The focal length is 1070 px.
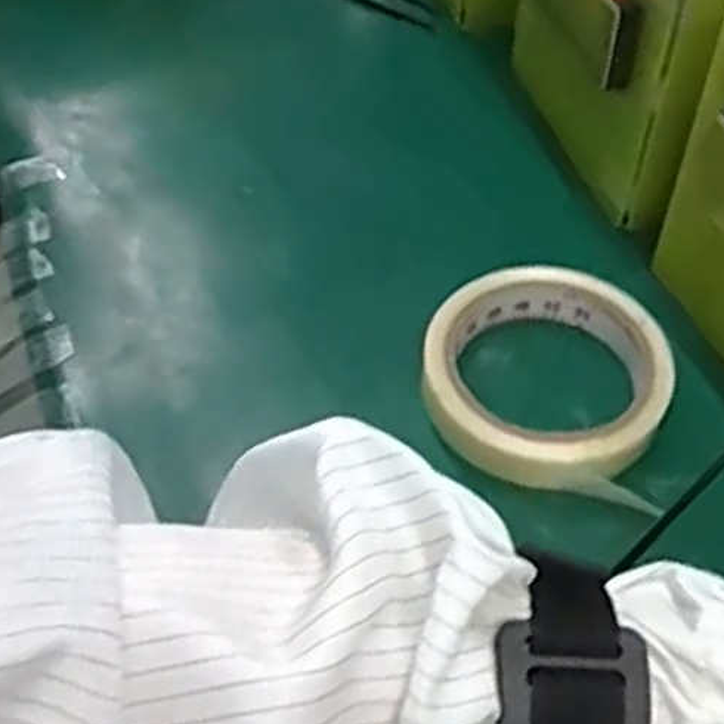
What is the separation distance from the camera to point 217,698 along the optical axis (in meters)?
0.207

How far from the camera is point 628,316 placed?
445 millimetres

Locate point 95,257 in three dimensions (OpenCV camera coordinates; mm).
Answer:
(-121, -48, 494)

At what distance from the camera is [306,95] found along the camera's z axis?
1.926 ft

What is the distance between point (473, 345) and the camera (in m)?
0.457

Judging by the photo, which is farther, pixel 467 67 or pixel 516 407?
pixel 467 67

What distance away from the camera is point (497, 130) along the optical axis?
1.809ft

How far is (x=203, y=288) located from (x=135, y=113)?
14.7 cm

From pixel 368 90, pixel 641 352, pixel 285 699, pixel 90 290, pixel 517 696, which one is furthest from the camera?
pixel 368 90

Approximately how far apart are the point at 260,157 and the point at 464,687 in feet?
1.186

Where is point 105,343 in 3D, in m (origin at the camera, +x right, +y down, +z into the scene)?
(-0.108, -0.008, 0.462)

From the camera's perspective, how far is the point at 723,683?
0.245 m

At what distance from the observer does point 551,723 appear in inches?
9.36

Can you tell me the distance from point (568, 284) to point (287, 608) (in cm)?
26.6

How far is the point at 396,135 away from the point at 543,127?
0.079m

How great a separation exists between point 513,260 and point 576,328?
1.71 inches

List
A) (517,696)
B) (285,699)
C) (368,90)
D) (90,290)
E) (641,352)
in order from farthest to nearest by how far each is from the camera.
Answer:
(368,90)
(90,290)
(641,352)
(517,696)
(285,699)

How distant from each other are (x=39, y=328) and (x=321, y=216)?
135 mm

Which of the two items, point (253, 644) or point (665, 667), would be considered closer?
point (253, 644)

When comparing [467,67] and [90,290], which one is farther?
[467,67]

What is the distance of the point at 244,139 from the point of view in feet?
1.812

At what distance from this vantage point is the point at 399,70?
23.40 inches

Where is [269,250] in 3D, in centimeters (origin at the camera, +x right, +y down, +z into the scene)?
(-4.2, -5.1, 48.9)
